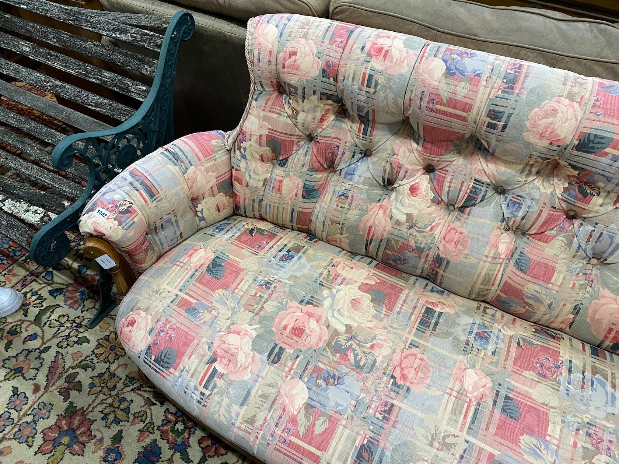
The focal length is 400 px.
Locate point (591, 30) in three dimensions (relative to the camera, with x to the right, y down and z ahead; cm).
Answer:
(61, -44, 87)

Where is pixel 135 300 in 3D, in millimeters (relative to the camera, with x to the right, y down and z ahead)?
(-439, 173, 1016)

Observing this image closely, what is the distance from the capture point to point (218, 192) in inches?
45.7

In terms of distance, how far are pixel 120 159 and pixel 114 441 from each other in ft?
2.68

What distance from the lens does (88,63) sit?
1.53m

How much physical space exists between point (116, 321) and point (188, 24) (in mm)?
914

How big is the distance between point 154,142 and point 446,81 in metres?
0.94

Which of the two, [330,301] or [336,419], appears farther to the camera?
[330,301]

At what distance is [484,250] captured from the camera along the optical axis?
0.93 meters

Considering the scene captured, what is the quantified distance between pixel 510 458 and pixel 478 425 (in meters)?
0.07

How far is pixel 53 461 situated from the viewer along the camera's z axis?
1088mm

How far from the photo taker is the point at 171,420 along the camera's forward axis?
116cm

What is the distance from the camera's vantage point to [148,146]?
4.32 feet

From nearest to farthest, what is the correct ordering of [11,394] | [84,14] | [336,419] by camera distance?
[336,419]
[11,394]
[84,14]

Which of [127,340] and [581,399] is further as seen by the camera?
[127,340]

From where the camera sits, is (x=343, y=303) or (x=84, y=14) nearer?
(x=343, y=303)

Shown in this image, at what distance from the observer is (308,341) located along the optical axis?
3.08 ft

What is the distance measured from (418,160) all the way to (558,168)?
292 mm

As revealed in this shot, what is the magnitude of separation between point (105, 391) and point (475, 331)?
3.52 feet

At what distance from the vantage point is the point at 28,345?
52.3 inches

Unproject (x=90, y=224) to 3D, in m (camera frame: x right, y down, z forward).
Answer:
(-0.51, -0.02, 0.94)

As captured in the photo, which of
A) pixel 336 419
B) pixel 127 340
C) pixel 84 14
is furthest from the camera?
pixel 84 14

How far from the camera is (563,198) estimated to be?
85 centimetres
